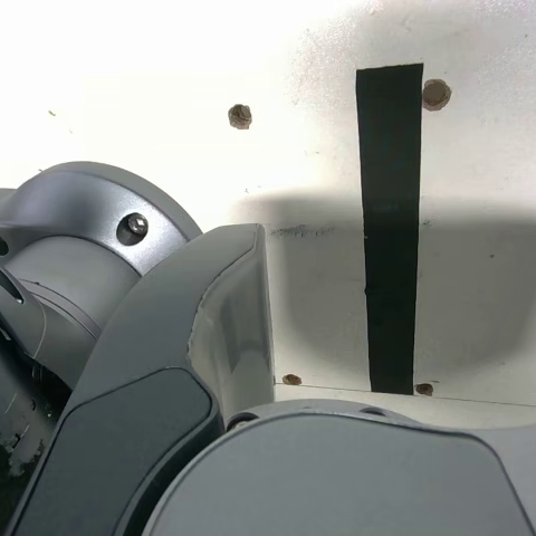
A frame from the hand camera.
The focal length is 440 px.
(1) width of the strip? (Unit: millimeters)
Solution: Approximately 19 mm.
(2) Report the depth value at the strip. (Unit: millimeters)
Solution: Its depth is about 163 mm.
